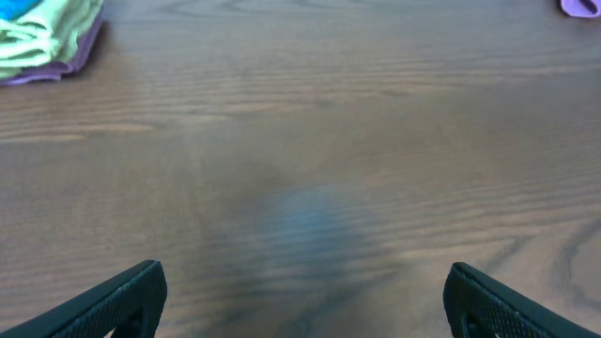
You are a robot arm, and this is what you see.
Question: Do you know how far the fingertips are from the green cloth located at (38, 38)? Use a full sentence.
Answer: The green cloth located at (38, 38) sits 34.9cm from the gripper's fingertips.

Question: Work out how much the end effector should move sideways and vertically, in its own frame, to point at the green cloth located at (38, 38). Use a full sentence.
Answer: Aligning the claw with the green cloth located at (38, 38) in the tool frame takes 24.8cm left and 5.8cm up.

